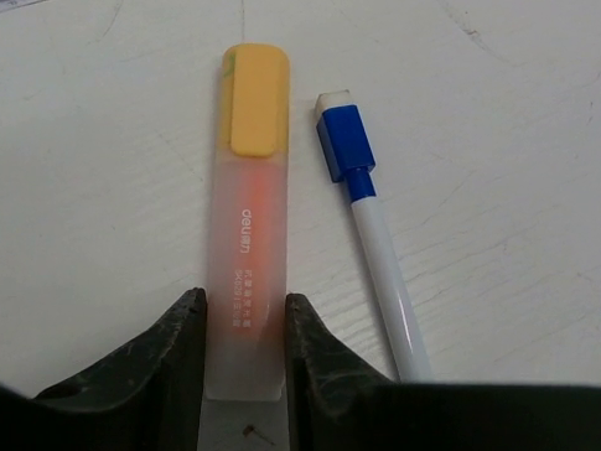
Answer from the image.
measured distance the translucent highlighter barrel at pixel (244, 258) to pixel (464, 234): 3.1 in
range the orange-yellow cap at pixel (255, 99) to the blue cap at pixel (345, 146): 1.3 in
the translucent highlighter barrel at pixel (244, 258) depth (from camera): 5.8 in
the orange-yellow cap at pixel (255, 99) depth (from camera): 6.3 in
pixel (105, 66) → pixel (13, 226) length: 2.6 in
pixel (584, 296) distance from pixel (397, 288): 2.8 in
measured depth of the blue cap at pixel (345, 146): 6.4 in
